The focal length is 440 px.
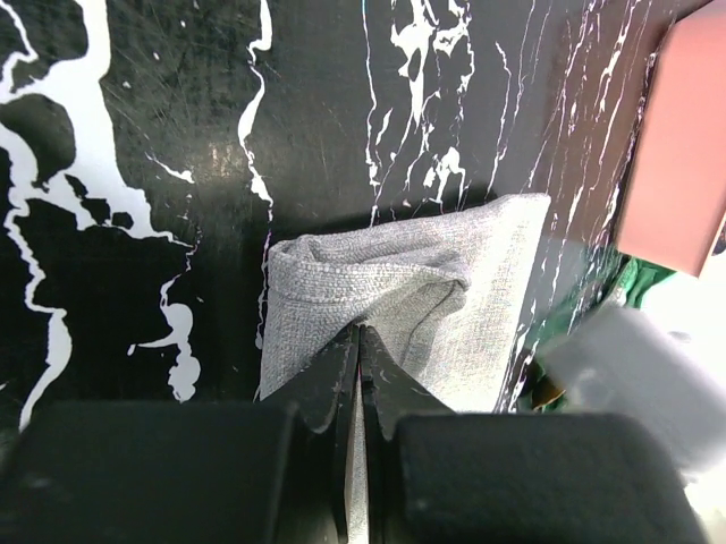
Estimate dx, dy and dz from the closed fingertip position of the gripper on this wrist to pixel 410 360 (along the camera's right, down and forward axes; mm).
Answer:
(21, 16, 33)

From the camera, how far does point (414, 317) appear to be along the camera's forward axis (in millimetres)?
170

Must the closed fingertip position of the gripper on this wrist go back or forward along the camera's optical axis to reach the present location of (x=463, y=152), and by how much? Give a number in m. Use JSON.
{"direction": "forward", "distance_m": 0.032}

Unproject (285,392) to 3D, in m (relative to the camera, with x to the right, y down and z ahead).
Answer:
(-0.015, 0.023, 0.086)

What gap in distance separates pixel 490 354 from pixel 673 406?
0.142 metres

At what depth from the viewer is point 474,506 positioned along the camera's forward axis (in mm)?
30

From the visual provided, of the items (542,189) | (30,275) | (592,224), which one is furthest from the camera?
(592,224)

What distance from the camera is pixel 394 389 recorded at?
0.289 ft

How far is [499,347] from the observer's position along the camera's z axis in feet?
0.754

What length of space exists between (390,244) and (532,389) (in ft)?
1.046

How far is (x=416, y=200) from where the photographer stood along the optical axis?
0.547ft

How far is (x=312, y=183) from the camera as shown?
0.125 meters

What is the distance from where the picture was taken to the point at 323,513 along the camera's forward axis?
6.2 centimetres

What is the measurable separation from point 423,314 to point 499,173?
0.087 m

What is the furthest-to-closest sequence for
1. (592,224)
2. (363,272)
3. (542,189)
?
1. (592,224)
2. (542,189)
3. (363,272)

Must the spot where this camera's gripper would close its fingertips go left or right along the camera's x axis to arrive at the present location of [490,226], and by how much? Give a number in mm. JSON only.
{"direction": "right", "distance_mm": 56}

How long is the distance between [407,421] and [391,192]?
12.7 centimetres

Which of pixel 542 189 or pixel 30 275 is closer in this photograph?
pixel 30 275

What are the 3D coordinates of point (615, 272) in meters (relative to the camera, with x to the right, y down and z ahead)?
(0.313, -0.005, 0.549)

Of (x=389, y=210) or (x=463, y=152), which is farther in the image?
(x=463, y=152)

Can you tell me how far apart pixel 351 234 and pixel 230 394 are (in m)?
0.060

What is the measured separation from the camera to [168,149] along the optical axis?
9.1 centimetres

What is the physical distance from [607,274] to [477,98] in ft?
1.351

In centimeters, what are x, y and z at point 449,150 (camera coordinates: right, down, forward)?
(3.3, -4.9, 17.3)

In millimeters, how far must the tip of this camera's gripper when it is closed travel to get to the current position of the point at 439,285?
37

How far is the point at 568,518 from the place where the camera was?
0.029 meters

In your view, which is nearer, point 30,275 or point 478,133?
point 30,275
